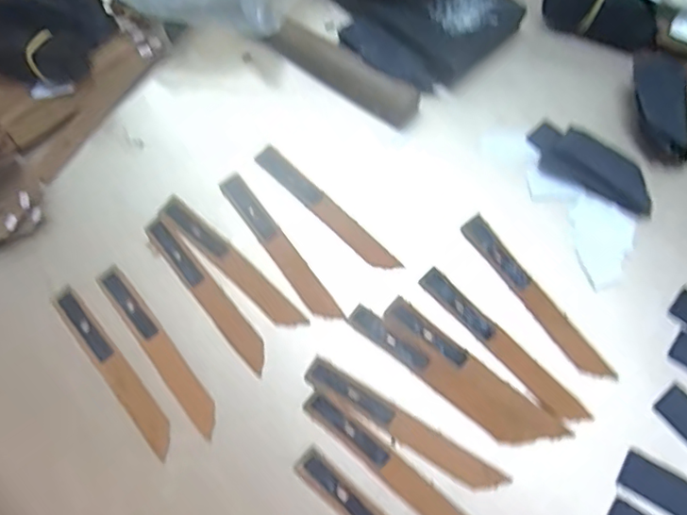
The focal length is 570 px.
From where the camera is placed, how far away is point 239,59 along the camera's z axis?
0.430m

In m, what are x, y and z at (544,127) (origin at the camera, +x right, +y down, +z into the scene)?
(0.140, -0.090, 0.394)

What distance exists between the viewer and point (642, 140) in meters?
0.388

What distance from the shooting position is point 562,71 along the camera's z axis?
409 millimetres

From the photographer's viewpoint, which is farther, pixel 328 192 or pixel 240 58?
pixel 240 58

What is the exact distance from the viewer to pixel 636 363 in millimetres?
337

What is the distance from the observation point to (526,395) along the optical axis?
1.092ft

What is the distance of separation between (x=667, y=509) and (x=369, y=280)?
0.208 meters

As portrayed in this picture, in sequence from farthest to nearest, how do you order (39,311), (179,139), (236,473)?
(179,139), (39,311), (236,473)

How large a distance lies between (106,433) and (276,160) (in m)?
0.204

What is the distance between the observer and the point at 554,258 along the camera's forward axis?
361 millimetres

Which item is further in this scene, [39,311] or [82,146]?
[82,146]

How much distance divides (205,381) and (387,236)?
0.480 ft

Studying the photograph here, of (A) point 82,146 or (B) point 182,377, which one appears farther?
(A) point 82,146

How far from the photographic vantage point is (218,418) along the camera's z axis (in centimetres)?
33.7

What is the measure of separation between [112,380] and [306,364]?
11.8 centimetres

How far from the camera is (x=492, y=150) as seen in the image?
392mm

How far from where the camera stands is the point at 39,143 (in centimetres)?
40.5

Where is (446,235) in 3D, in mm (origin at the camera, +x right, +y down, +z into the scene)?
(67, -14, 369)

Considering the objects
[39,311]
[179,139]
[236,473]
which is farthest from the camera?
[179,139]

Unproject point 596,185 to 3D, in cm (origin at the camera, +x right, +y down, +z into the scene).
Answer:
(16.8, -4.8, 37.8)

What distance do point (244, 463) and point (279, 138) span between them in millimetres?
216

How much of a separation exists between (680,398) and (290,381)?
229 mm
